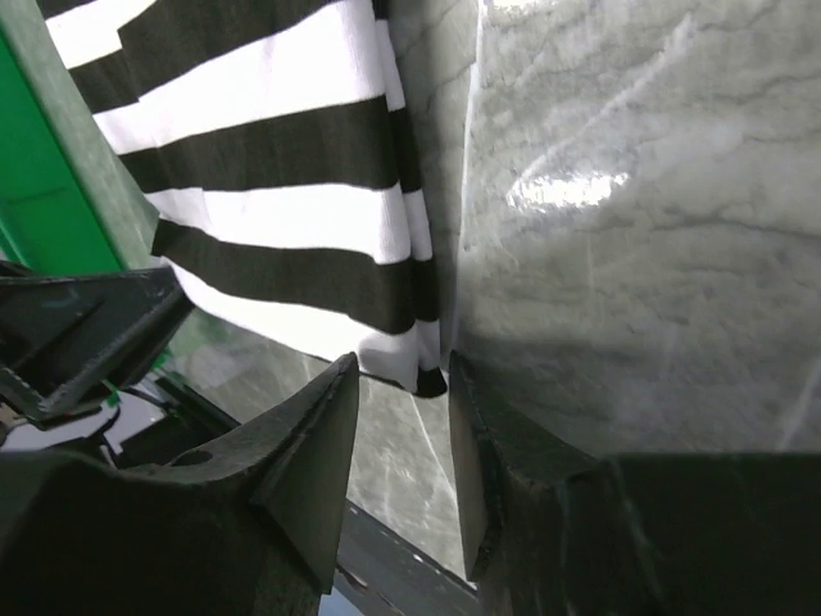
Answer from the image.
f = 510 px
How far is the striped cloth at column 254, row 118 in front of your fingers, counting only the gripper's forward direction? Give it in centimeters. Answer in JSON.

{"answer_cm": 4.7}

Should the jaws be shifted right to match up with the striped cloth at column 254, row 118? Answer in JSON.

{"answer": false}

